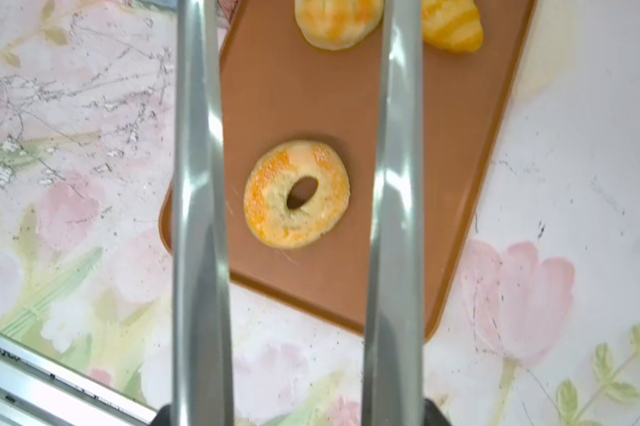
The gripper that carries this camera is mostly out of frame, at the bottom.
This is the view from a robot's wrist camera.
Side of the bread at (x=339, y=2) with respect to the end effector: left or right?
right
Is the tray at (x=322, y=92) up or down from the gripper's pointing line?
down
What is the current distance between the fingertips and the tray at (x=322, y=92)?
35.2 cm
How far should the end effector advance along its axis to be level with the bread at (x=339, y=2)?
34.3 cm
